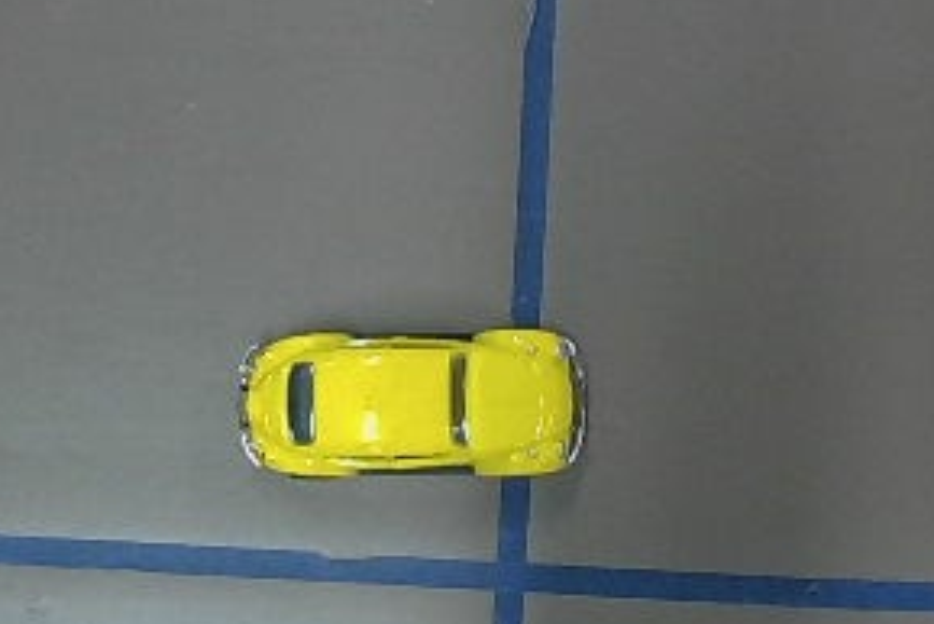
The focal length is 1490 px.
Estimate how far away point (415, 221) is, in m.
0.501
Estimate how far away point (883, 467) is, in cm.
50.2
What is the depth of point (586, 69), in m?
0.498
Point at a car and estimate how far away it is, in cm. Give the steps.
Location: (337, 402)
Edge pixels: (240, 405), (582, 400)
Span in pixels = sqrt((582 - 240)**2 + (405 - 400)**2) = 342 px
True span ~ 11.1 cm
Distance = focal length * true span / span in pixels = 1490 * 11.1 / 342 = 48.4 cm
